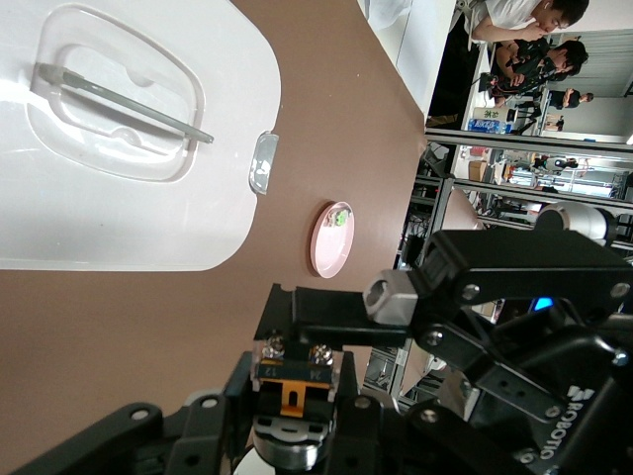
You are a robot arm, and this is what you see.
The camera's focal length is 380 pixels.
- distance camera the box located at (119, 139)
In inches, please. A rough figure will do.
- Somewhere near 10 inches.
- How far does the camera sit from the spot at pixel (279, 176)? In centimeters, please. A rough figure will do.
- Roughly 68 centimeters from the viewpoint.
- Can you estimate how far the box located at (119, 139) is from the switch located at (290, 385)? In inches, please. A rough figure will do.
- About 9 inches apart.
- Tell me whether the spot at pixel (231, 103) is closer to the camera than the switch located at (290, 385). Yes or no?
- no
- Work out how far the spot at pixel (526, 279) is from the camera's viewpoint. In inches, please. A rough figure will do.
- Close to 4 inches.
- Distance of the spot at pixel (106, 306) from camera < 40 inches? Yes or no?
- yes
